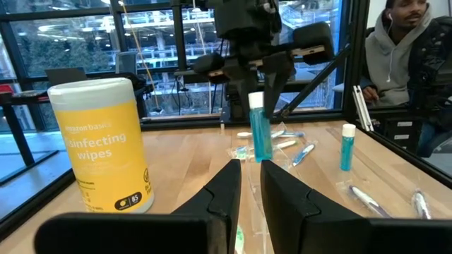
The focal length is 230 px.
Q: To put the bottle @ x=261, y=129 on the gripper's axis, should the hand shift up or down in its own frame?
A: down
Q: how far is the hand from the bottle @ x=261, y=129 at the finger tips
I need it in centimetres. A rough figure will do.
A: 19
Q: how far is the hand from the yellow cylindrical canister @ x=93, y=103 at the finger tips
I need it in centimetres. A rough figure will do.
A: 26
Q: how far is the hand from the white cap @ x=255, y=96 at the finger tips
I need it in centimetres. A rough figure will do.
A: 20
